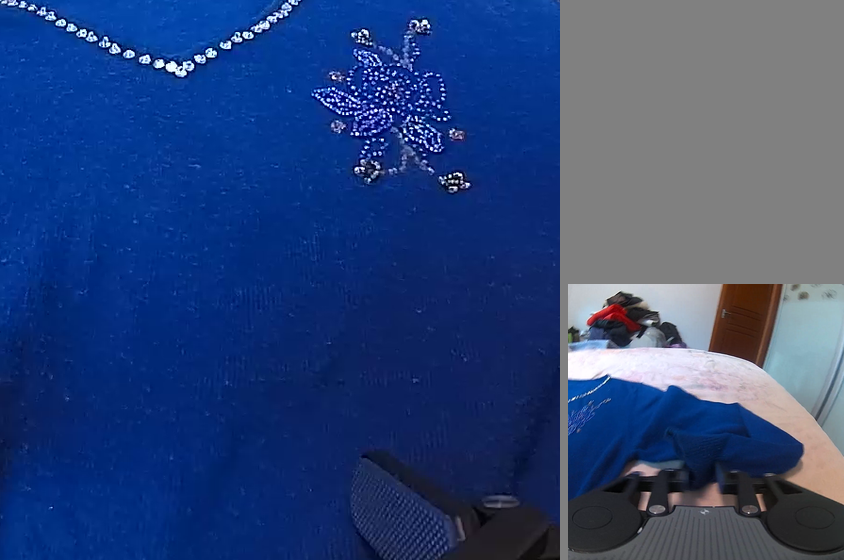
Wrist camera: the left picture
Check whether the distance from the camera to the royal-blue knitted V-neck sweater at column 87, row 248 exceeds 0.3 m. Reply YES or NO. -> NO
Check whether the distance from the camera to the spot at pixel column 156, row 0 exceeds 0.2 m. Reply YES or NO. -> YES
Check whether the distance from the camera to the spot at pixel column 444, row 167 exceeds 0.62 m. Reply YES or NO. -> NO
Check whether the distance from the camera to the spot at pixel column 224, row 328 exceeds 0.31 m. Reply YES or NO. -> NO
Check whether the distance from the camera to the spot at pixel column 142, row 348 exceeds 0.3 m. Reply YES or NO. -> NO
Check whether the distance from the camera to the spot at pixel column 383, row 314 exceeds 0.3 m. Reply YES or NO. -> NO
